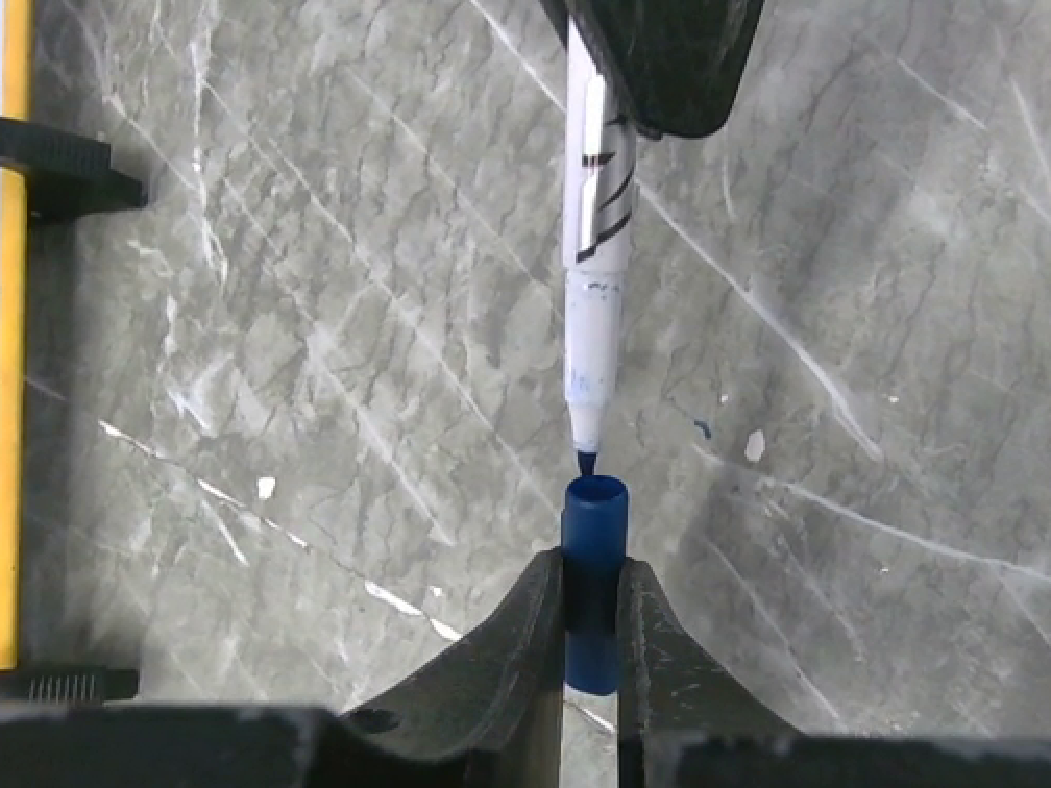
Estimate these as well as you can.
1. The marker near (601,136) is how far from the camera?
I'd say 11.1 centimetres.
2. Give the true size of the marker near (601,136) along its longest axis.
It's 6.0 centimetres long.
